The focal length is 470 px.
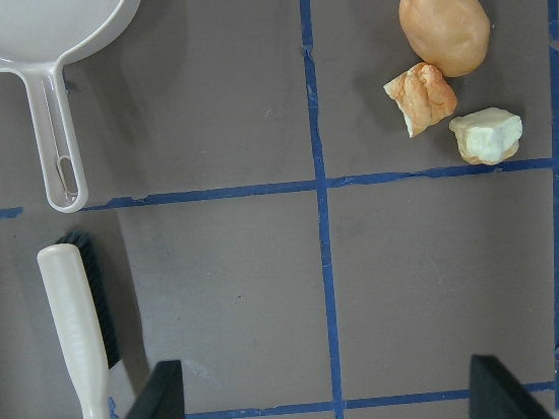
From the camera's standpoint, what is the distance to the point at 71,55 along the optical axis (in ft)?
1.332

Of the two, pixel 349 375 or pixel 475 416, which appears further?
pixel 349 375

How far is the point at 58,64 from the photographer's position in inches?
15.72

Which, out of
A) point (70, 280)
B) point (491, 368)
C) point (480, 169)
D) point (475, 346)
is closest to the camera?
point (491, 368)

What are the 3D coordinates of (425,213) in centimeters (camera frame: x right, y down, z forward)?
(14.9, 0.4, 48.1)

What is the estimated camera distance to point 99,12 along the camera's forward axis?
0.447m

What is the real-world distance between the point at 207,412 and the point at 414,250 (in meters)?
0.285

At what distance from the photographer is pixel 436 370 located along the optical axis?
51.1 centimetres

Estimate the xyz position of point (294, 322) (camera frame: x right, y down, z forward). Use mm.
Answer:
(16, 120, 503)

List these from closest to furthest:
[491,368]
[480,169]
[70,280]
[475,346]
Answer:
[491,368] < [70,280] < [480,169] < [475,346]

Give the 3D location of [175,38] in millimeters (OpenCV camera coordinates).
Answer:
(-100, -165, 452)

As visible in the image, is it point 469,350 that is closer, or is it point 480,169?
point 480,169

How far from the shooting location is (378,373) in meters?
0.513

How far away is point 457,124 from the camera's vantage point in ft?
1.472

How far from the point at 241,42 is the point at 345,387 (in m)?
0.377

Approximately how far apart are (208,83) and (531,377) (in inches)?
18.24

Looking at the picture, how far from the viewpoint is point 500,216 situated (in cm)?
48.0

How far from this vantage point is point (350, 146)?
46.9 cm

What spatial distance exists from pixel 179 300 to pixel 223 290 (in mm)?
47

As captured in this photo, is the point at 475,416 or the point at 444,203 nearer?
the point at 475,416

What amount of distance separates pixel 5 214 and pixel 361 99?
0.379m

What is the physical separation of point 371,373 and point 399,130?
0.262 m

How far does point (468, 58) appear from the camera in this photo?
41.7 cm
